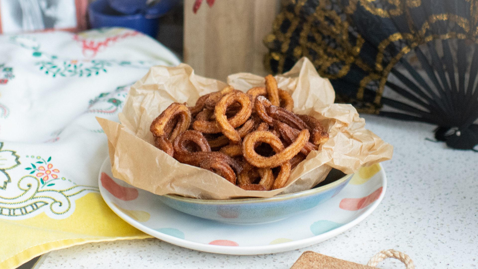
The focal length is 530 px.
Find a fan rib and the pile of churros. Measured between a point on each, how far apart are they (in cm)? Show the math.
Fan rib: pixel (450, 70), depth ≈ 66.2 cm
Pile of churros: pixel (240, 135), depth ≈ 53.8 cm
Gap across the image ≈ 27.3 cm
Depth gap = 66.2 - 53.8 = 12.4 cm
Straight-line distance = √(gap across the image² + depth gap²) = √(27.3² + 12.4²) = 30.0 cm
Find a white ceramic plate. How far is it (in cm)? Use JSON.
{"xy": [246, 234], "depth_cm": 49.3}
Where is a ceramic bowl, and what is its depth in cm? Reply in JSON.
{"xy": [259, 204], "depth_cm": 46.2}
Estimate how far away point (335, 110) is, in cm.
56.6
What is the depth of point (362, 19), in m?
0.69
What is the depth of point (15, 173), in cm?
55.3
